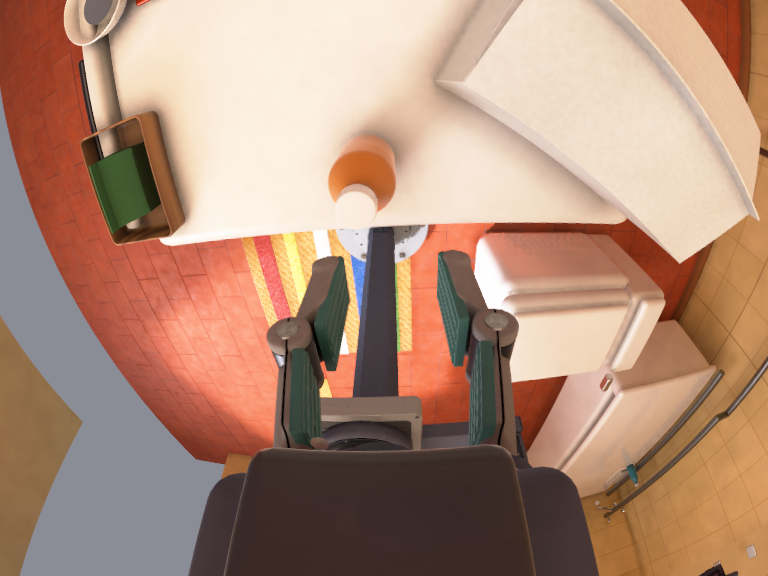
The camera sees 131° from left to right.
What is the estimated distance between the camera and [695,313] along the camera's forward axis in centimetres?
139.8

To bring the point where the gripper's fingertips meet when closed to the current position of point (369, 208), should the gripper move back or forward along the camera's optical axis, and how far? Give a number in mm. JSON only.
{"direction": "forward", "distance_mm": 93}

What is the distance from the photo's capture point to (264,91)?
11.94 inches

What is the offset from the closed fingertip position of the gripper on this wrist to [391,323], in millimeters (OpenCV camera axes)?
(14, 80, 648)

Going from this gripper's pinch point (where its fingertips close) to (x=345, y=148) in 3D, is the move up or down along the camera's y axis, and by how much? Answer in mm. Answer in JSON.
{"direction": "up", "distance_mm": 135}

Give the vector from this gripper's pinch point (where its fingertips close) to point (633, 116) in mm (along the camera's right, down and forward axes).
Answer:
(162, -117, 22)

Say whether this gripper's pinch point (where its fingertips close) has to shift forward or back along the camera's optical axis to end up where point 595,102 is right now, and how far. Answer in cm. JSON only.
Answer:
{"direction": "forward", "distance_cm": 2.5}

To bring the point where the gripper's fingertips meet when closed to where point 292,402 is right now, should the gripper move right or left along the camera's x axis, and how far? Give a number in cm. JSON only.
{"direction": "left", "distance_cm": 2.7}

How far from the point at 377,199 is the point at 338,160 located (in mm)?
57

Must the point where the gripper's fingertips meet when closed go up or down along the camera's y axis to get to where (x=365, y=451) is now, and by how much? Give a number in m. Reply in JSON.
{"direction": "down", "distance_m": 0.016}

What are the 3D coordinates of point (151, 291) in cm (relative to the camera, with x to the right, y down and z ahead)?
(-126.5, 1.9, 152.7)

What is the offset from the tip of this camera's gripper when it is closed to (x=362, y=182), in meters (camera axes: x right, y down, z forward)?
(-0.020, -0.084, 0.111)

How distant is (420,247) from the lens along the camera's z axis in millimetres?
1376

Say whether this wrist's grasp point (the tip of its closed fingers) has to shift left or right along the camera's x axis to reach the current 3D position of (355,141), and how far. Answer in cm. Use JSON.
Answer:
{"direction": "left", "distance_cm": 3.1}

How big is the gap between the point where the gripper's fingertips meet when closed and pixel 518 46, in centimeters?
16.1

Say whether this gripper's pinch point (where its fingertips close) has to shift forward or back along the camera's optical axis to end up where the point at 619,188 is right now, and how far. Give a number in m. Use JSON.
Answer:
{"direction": "forward", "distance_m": 0.070}

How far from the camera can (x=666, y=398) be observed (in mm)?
1181

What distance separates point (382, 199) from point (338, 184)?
0.125 ft

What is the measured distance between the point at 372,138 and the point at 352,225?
13.2 centimetres

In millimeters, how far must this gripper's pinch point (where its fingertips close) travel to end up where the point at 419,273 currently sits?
1325
